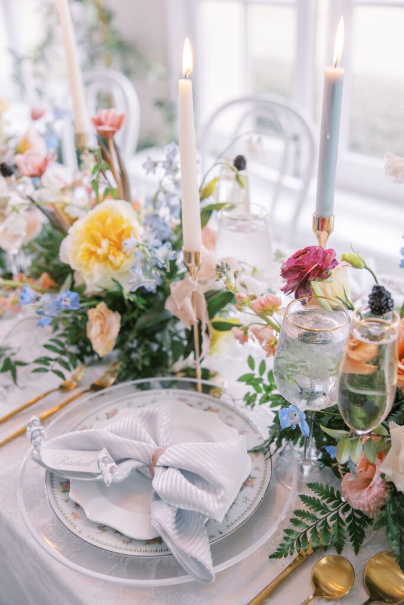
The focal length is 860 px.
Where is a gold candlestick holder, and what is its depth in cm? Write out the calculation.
Location: (193, 270)
Opposite edges: (192, 251), (199, 392)
Span in the image = √((199 - 192)² + (392 - 251)²) = 141 px
Actual span ≈ 18.2 cm
Distance = focal length × actual span / span in the image = 860 × 18.2 / 141 = 111.0 cm
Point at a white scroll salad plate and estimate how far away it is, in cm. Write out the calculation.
Location: (132, 494)
Opposite edges: (64, 523), (252, 423)
Span in the image = √((252 - 64)² + (523 - 423)²) = 213 px
Actual span ≈ 25.3 cm
Distance = focal length × actual span / span in the image = 860 × 25.3 / 213 = 102.2 cm
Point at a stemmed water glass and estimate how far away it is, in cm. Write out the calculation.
Location: (311, 359)
Opposite edges: (304, 477), (314, 296)
Span in the image = √((314 - 304)² + (477 - 296)²) = 181 px
Actual span ≈ 19.9 cm
Distance = focal length × actual span / span in the image = 860 × 19.9 / 181 = 94.6 cm
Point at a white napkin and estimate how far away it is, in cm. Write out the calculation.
Location: (172, 481)
Opposite edges: (32, 420), (226, 510)
Span in the image = √((226 - 32)² + (510 - 420)²) = 214 px
Actual span ≈ 24.7 cm
Distance = focal length × actual span / span in the image = 860 × 24.7 / 214 = 99.3 cm
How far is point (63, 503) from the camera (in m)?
1.015
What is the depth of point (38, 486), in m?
1.071
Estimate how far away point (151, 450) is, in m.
1.026
